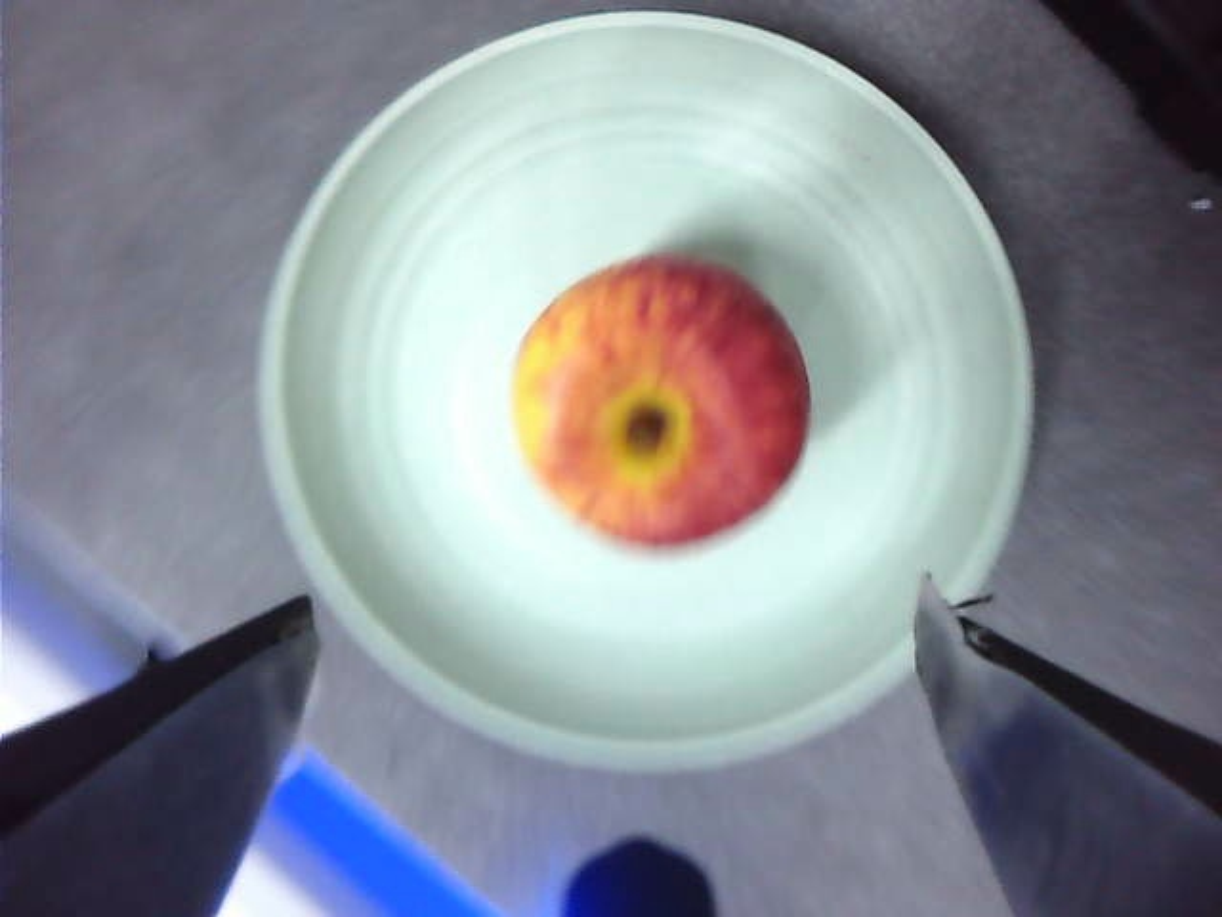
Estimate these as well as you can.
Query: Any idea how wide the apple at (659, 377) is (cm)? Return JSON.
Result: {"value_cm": 6.4}
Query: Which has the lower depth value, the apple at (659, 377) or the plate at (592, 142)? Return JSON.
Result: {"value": "apple"}
